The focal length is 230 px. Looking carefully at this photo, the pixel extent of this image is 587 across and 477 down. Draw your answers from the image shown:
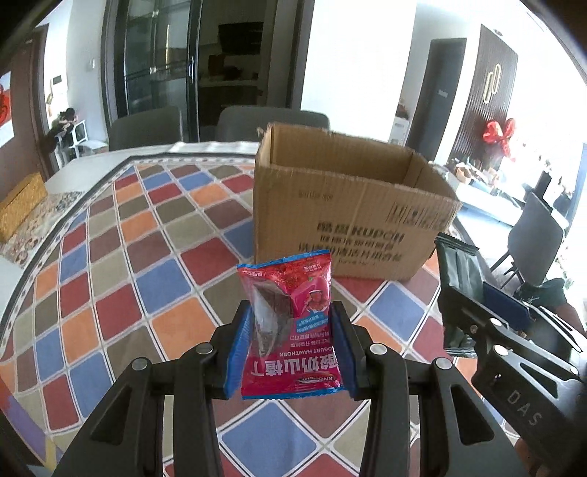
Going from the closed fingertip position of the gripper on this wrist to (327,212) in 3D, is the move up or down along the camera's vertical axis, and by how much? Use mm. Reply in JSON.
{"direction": "up", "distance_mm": 71}

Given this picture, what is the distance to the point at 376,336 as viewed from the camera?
0.24m

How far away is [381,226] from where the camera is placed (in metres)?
0.23

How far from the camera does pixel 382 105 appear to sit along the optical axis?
3.612ft

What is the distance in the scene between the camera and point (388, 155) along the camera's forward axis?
11.91 inches

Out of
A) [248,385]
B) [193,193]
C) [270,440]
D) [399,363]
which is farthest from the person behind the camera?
[193,193]

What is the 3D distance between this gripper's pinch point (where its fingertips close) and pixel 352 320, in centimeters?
15.3

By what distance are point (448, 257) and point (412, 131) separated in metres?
3.61

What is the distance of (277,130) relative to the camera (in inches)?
11.32

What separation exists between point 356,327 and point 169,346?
207 mm

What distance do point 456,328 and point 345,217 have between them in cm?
14.9

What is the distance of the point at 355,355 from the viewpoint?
0.08 metres

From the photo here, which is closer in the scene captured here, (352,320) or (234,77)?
(352,320)

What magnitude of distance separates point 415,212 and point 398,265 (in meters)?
0.09

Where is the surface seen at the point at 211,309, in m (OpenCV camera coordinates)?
(-0.092, 0.070, 0.245)

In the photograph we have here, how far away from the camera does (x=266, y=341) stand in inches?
4.37

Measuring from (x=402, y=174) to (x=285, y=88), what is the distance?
4.236ft

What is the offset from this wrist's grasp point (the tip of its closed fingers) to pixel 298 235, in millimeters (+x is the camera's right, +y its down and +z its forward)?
(8, -50, 111)

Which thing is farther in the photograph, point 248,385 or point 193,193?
point 193,193

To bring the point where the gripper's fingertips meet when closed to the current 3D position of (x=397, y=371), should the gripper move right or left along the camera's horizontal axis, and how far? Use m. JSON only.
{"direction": "right", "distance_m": 0.037}

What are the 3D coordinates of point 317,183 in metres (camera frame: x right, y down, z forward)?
(0.023, -0.059, 0.194)

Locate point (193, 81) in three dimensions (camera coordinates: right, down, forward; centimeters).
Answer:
(-65.1, -112.2, 108.7)

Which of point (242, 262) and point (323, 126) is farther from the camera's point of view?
point (323, 126)

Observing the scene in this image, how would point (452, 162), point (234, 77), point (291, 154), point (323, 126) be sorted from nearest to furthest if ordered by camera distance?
point (291, 154) < point (323, 126) < point (452, 162) < point (234, 77)

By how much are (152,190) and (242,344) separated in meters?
0.46

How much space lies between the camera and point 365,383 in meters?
0.07

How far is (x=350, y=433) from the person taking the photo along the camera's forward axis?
15.9cm
